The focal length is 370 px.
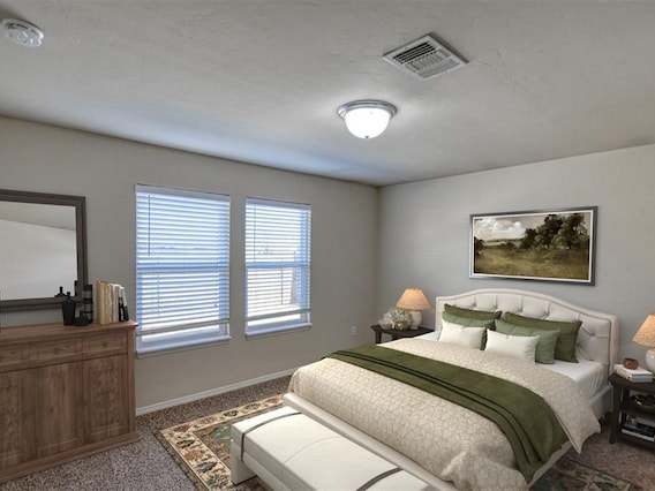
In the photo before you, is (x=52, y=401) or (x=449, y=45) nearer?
(x=449, y=45)

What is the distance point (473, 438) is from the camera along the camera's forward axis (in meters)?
2.02

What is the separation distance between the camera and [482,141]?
3.21 meters

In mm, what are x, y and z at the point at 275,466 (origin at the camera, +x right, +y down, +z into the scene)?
(-299, 1260, 2120)

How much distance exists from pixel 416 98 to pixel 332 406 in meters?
2.19

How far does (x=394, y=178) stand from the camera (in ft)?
16.0

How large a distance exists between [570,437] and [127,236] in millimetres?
3783

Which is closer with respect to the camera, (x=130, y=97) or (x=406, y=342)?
(x=130, y=97)

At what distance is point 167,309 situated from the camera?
12.0 feet

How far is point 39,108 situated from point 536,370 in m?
4.14

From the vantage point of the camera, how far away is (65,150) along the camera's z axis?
10.0 feet

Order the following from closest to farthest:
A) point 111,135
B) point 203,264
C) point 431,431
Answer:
point 431,431
point 111,135
point 203,264

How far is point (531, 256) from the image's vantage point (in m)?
3.98

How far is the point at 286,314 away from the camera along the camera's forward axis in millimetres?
4556

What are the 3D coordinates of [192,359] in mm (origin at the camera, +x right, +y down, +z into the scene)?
(-1377, 1156, 3789)

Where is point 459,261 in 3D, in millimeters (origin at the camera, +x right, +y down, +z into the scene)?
(1645, 194, 4606)

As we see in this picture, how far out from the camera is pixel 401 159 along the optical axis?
12.8 feet

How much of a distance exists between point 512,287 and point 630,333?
1093 millimetres

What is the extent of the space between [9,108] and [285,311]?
3.12 metres

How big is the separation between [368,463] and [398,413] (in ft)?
1.31

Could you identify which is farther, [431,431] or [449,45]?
[431,431]

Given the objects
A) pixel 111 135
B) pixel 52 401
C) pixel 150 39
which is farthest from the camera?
pixel 111 135

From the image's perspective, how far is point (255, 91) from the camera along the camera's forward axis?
2.25 meters
